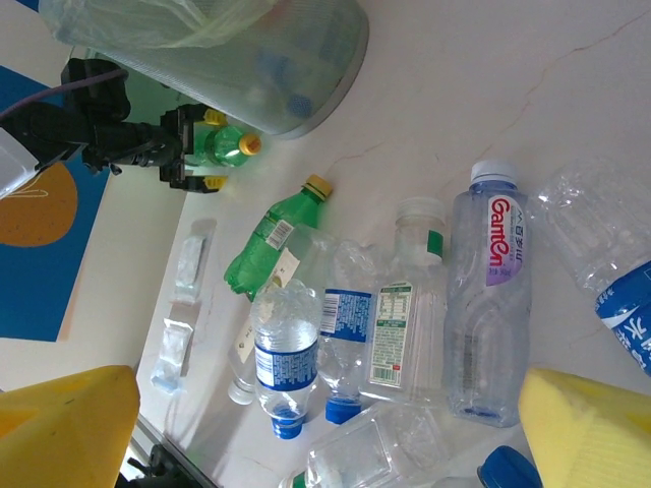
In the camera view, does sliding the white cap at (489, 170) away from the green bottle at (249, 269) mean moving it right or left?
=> Right.
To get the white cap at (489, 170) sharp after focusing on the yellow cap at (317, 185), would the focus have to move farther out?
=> No.
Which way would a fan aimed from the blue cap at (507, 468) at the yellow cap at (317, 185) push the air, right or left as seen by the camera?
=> Left.
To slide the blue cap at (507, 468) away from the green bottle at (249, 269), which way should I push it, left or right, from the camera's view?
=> Right.
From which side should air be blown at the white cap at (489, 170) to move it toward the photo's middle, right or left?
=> Right.
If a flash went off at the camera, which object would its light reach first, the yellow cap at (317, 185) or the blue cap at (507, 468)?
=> The blue cap.
